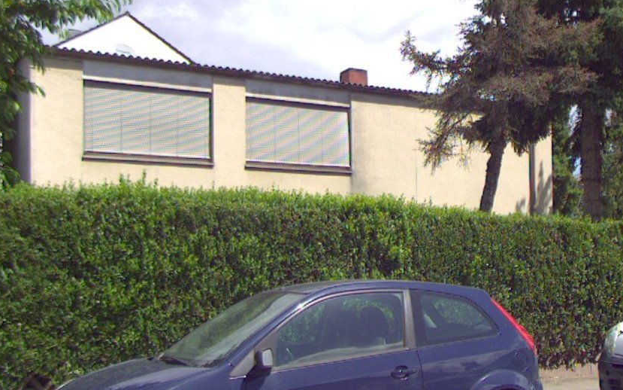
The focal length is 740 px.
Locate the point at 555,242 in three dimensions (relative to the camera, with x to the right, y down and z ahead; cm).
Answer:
(353, 65, 1037)

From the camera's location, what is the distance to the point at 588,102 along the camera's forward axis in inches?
512

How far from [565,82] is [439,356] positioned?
752 centimetres

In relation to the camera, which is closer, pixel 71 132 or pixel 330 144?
pixel 71 132

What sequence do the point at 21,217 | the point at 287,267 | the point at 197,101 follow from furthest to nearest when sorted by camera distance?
the point at 197,101
the point at 287,267
the point at 21,217

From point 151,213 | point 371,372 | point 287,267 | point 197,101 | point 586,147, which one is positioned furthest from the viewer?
point 197,101

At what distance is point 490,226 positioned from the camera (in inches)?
388

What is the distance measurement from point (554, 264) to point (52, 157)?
443 inches

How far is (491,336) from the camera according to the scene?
18.1 ft

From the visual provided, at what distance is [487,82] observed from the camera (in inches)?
459

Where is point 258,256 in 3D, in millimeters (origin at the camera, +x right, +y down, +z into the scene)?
(-583, 666, 8379)

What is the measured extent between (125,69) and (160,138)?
164cm

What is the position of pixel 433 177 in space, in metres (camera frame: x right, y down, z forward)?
(3.50, -0.48, 20.96)

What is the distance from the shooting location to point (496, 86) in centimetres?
1087

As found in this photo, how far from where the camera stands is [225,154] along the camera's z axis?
18365mm

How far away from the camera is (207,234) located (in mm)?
8198

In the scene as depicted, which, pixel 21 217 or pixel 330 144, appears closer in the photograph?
pixel 21 217

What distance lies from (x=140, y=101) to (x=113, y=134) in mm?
977

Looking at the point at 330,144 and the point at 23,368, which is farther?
the point at 330,144

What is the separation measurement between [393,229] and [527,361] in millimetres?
3741

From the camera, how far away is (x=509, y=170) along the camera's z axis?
22143 mm

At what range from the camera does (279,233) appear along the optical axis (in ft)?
27.9

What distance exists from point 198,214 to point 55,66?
10.1 metres
